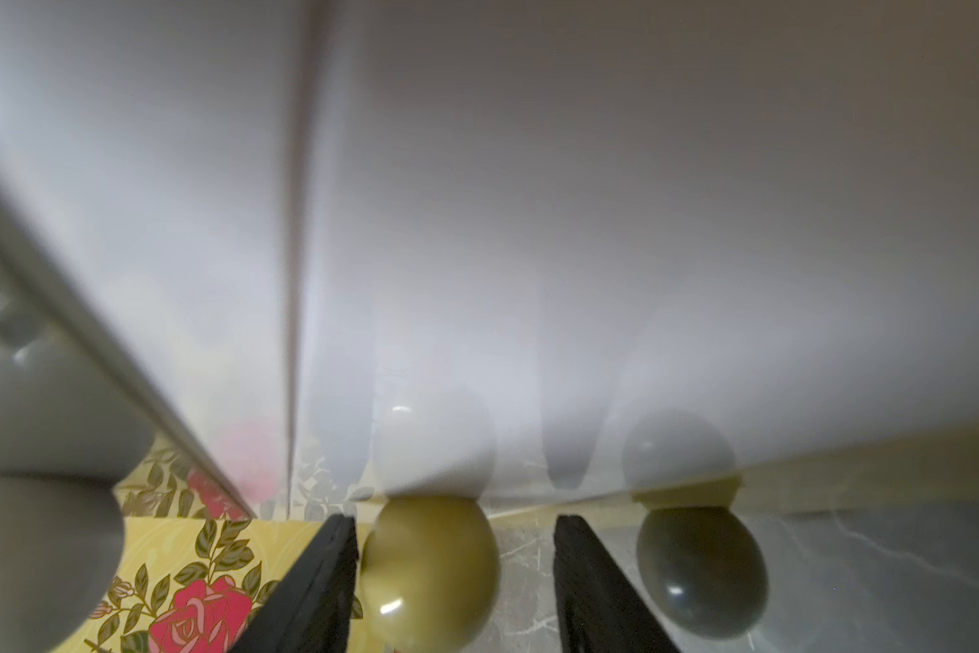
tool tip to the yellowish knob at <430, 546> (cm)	0.7
